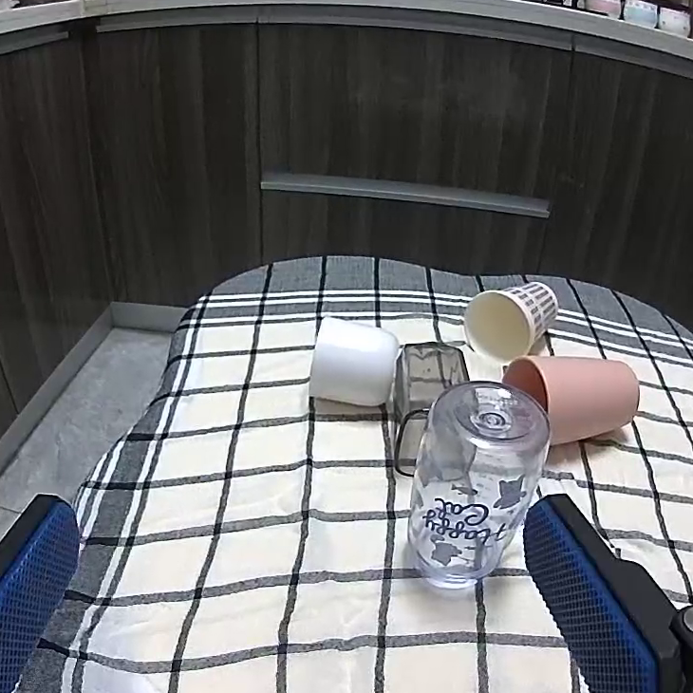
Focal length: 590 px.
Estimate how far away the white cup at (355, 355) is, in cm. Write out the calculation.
Real size ≈ 6.5 cm
Opposite edges: (347, 402), (362, 323)
Apparent size = √((362 − 347)² + (402 − 323)²) = 80 px
Distance = focal length × real size / apparent size = 590 × 6.5 / 80 = 47.9 cm
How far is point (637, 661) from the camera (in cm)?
6.3
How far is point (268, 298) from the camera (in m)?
0.643
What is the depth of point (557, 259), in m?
1.133
